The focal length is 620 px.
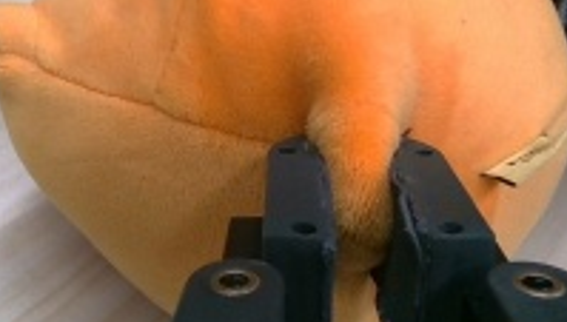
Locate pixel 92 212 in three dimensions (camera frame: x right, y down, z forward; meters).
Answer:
(-0.039, 0.011, 0.128)

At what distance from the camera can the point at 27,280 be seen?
6.47 inches

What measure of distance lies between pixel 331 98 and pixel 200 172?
27 mm

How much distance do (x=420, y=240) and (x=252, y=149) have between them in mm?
39

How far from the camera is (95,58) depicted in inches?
4.38

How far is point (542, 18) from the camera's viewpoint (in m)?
0.132

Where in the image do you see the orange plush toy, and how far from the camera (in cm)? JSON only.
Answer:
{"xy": [263, 55], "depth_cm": 11.9}

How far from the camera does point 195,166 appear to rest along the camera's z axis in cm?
10.8

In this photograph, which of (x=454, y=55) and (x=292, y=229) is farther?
(x=454, y=55)

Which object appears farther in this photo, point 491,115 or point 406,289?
point 491,115

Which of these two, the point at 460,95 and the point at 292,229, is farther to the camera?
the point at 460,95

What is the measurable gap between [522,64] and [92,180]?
0.311 feet

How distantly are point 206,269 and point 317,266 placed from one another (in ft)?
0.045

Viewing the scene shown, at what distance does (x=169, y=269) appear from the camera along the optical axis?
12.3 centimetres

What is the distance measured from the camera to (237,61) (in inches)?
4.78

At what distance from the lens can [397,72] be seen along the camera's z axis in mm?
103

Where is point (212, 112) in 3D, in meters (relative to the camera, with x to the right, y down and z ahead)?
(-0.013, -0.009, 0.111)

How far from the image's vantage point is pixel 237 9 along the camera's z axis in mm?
120
